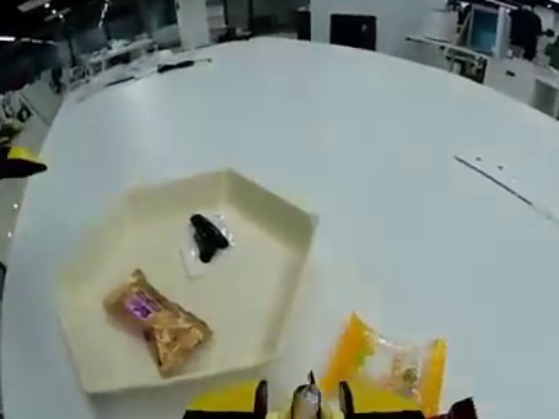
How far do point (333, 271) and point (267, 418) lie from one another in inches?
6.37

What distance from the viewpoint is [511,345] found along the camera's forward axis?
156 mm

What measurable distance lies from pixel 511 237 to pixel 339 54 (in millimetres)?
993

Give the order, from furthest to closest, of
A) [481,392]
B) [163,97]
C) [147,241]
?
[163,97] → [147,241] → [481,392]

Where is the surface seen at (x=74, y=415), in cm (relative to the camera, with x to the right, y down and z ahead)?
(-14.6, 13.3, 14.0)

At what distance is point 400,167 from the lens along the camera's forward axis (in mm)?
348

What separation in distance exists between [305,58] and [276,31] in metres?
5.159

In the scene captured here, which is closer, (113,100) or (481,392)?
(481,392)

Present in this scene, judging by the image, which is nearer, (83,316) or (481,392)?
(481,392)

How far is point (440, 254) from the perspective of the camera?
0.766 ft

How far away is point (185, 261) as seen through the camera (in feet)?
0.793

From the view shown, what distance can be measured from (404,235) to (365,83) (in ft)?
1.751

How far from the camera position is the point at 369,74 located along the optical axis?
74.9 centimetres

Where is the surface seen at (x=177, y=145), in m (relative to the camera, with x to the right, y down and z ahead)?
(-0.152, -0.098, 0.437)

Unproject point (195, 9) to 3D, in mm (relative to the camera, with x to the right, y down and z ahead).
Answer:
(-1696, -3948, 4916)

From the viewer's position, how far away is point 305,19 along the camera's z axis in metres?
3.087

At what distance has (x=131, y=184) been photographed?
362 millimetres

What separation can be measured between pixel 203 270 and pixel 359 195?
0.171 m

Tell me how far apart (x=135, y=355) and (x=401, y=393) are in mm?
170

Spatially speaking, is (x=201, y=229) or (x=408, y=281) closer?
(x=408, y=281)

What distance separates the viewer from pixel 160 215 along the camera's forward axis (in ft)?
0.942

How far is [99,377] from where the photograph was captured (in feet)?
0.496

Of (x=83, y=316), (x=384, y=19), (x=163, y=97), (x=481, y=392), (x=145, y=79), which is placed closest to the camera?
(x=481, y=392)
